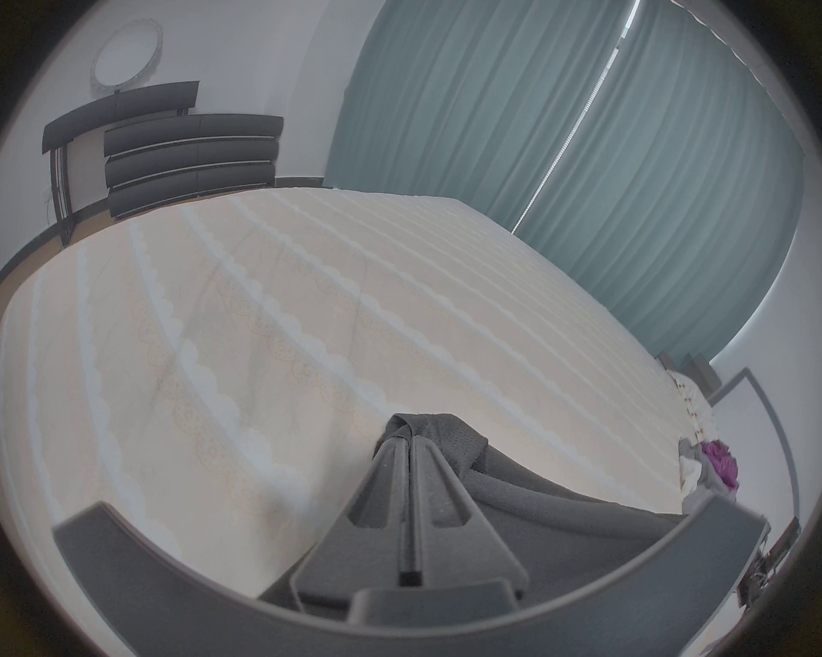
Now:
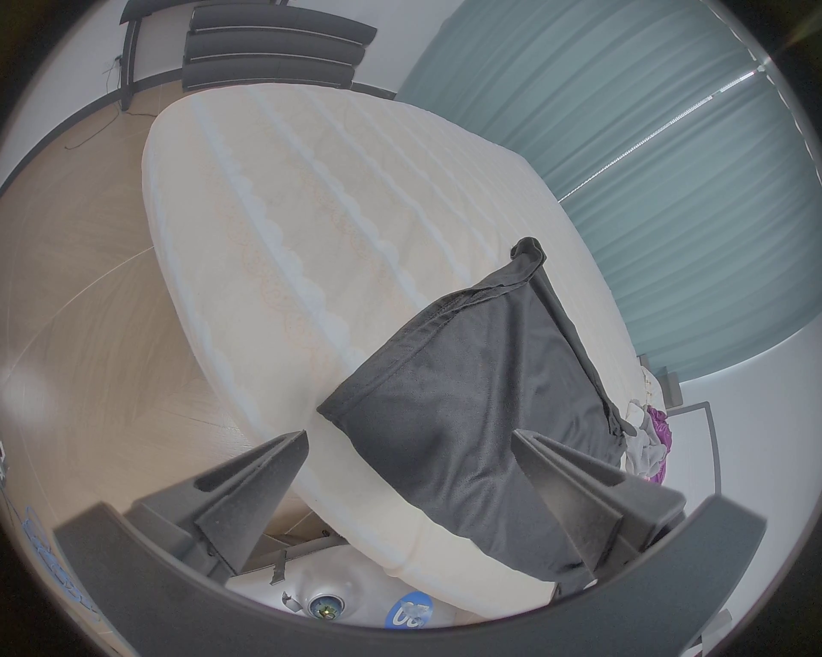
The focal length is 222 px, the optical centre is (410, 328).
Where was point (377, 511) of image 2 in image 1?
out of view
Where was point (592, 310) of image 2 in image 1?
[602, 374]
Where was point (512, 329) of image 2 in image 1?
out of view
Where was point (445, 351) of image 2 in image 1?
out of view
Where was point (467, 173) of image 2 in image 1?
[309, 265]
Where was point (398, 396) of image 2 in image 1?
out of view
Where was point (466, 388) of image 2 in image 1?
out of view
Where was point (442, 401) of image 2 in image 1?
out of view
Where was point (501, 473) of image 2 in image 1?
out of view
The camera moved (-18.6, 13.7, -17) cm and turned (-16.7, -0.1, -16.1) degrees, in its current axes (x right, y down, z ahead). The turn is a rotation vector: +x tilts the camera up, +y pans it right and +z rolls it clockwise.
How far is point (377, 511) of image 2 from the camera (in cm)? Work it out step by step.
Match in image 1: out of view, so can't triangulate
Estimated depth ≈ 12.2 cm
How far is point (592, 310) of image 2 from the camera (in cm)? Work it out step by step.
Match in image 1: (602, 374)
Lens distortion: too large to triangulate
Estimated depth ≈ 53.2 cm
